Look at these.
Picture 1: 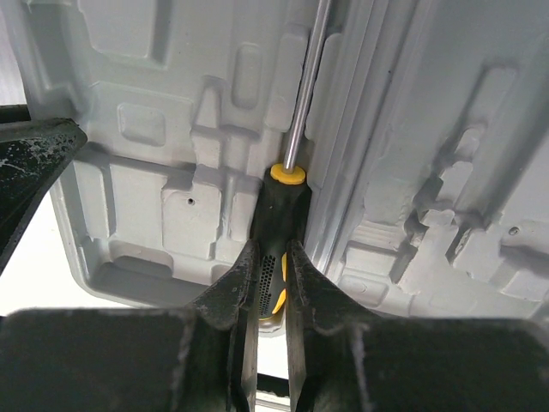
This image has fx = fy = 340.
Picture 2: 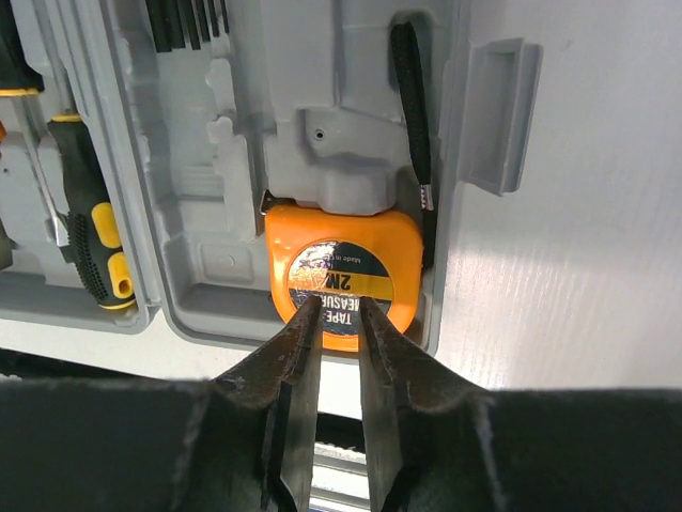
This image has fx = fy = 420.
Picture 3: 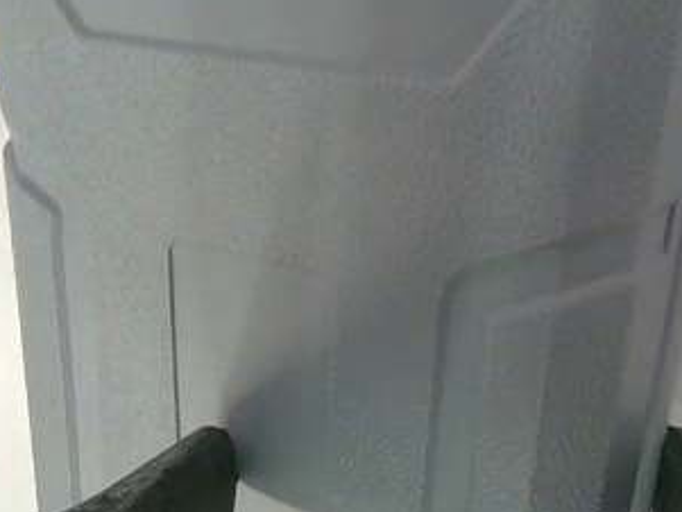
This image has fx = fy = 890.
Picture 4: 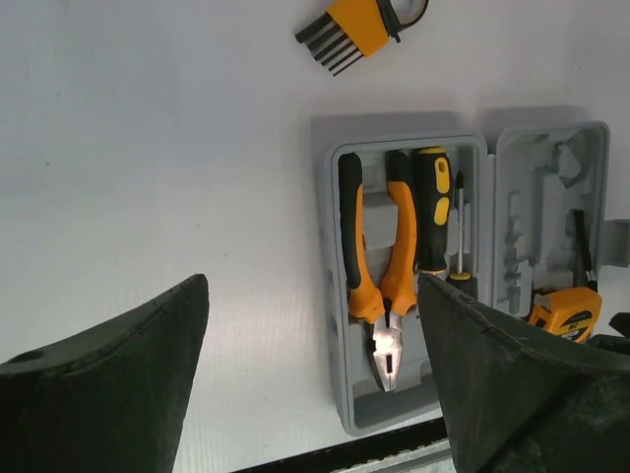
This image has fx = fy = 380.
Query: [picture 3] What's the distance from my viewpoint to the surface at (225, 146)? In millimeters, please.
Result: 134
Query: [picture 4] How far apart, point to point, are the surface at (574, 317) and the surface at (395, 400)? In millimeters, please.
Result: 165
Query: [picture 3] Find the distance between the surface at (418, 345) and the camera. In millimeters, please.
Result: 124
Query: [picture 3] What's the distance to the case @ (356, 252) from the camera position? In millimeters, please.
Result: 126
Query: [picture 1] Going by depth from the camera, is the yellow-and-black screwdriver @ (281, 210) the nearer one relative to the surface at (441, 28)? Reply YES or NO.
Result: NO
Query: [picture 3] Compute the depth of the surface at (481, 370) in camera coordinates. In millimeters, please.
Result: 119
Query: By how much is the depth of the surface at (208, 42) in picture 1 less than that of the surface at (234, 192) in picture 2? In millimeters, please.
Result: 51
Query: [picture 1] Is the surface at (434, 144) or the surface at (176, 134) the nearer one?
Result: surface at (434, 144)
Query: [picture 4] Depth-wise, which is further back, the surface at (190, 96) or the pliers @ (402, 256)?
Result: pliers @ (402, 256)
